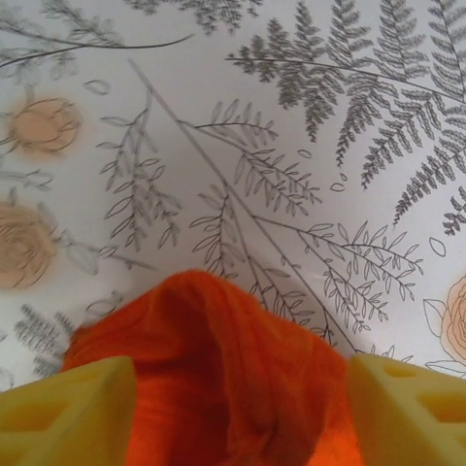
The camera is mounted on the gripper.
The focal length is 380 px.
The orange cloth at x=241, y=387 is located 7 mm from the end effector's fingertips.
